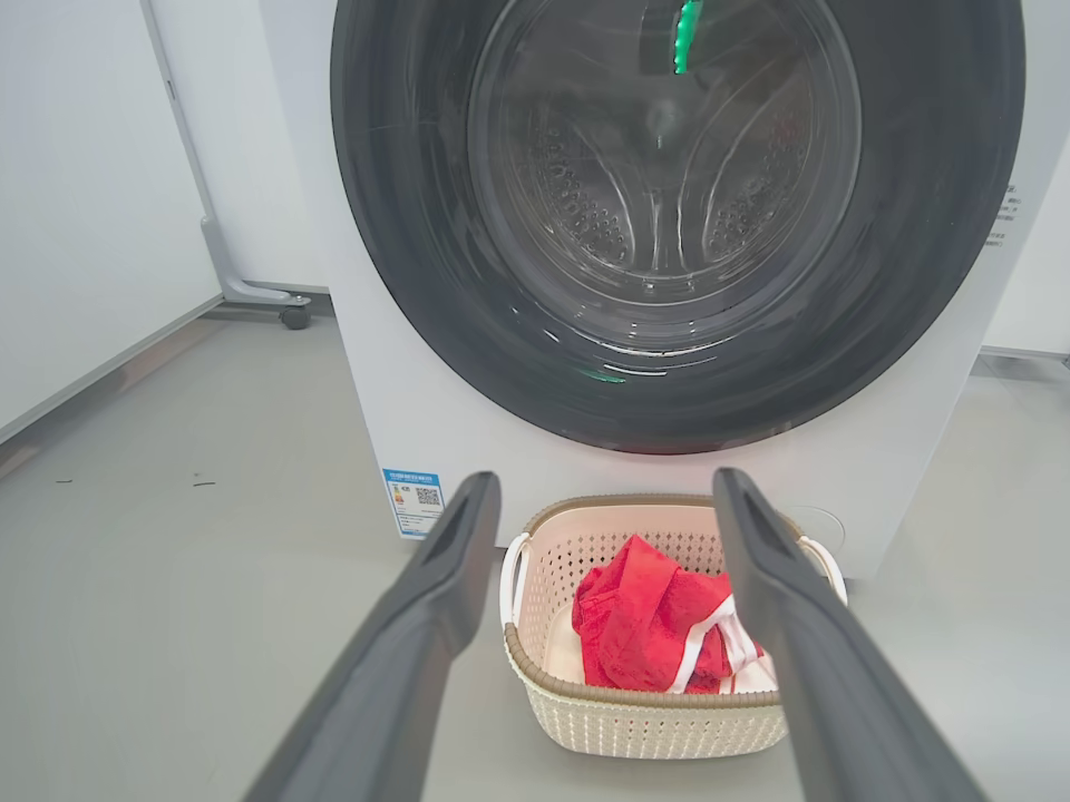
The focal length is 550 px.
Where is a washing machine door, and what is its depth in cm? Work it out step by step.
Pixel: (943, 224)
Endpoints: (359, 227), (990, 227)
Apparent span = 990 - 359 = 631 px
True span ≈ 46.9 cm
Distance from the camera = focal length * true span / apparent span = 550 * 46.9 / 631 = 40.9 cm
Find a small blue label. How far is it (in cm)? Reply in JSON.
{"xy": [412, 502], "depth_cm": 65.0}
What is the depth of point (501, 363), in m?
0.498
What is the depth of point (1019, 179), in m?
0.398
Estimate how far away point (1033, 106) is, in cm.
37.2
